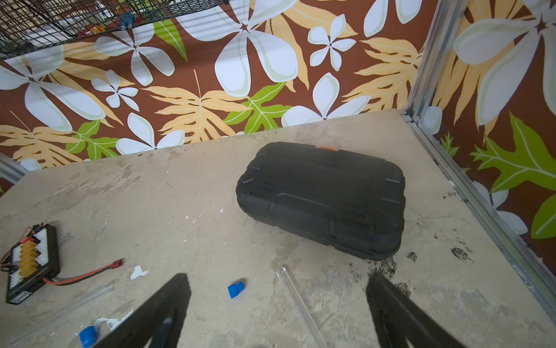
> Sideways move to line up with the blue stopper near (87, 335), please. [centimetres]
26.6 centimetres to the left or so.
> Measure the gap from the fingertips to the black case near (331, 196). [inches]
Roughly 7.7 inches.
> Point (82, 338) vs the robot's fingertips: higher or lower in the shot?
Point (82, 338) is lower in the shot.
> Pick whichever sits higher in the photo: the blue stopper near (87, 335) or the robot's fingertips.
The robot's fingertips are higher in the photo.
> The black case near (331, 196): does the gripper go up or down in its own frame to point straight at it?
It's down in the gripper's frame.
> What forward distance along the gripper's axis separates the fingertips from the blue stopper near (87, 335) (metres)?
Something like 0.084 metres.
